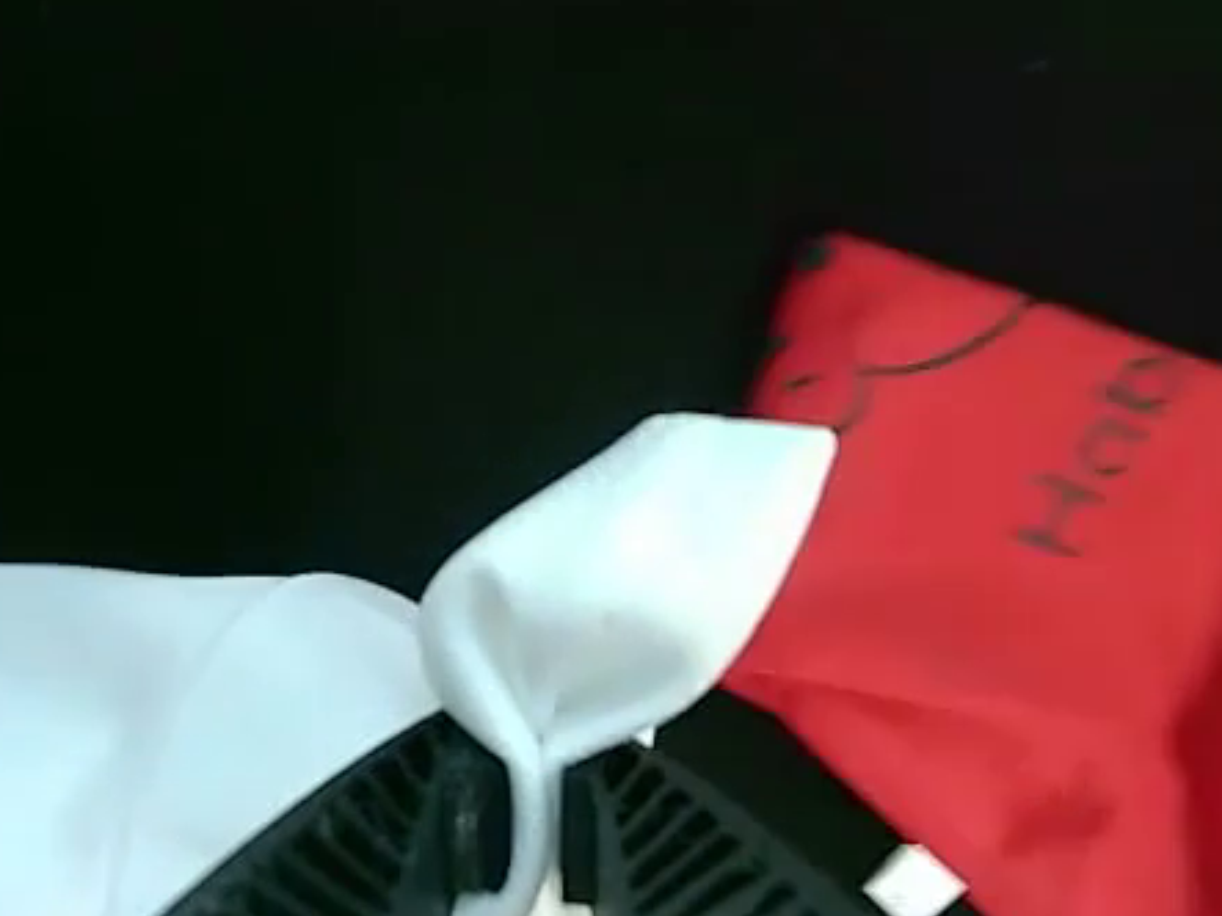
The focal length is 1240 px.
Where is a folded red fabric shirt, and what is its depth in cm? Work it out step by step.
Position in the image: (1132, 693)
Opposite edges: (971, 895), (1186, 357)
Span in pixels = sqrt((1186 - 971)**2 + (895 - 357)**2) = 579 px
Real span ~ 14.1 cm
Distance = focal length * real span / span in pixels = 1240 * 14.1 / 579 = 30.2 cm
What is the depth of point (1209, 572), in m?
0.296
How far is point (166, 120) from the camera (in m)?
0.297
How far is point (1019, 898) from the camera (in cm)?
28.2
